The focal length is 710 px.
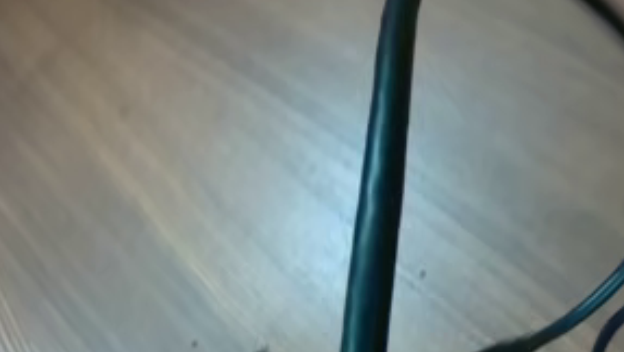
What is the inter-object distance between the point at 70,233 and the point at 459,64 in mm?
319

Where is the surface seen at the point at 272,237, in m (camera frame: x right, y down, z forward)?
(-0.026, 0.043, 0.483)

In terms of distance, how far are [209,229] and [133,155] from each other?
4.17 inches

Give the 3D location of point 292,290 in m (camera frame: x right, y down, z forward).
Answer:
(-0.012, 0.075, 0.458)

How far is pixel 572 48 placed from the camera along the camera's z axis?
0.469 m

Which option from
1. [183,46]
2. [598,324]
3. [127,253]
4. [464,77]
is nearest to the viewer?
[598,324]

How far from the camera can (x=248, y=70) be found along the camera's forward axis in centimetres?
56.6

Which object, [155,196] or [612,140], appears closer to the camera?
[612,140]

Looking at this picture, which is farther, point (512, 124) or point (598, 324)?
point (512, 124)

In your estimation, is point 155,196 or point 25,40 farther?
point 25,40

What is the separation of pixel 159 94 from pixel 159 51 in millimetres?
47

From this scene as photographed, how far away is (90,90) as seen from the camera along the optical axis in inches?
24.50

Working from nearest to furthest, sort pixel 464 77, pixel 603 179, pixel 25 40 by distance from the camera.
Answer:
pixel 603 179 → pixel 464 77 → pixel 25 40

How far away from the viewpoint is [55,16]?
27.19 inches

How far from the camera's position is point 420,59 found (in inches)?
20.08

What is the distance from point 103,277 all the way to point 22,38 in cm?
29.3

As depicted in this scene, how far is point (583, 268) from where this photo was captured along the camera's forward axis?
39.5cm

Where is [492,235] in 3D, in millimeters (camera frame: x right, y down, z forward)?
(111, 37, 425)

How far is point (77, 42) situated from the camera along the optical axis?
0.660 meters

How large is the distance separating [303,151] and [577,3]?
0.215m

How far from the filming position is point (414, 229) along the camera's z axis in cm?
44.7

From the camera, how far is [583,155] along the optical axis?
1.406 feet

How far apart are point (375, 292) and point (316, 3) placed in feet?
1.632
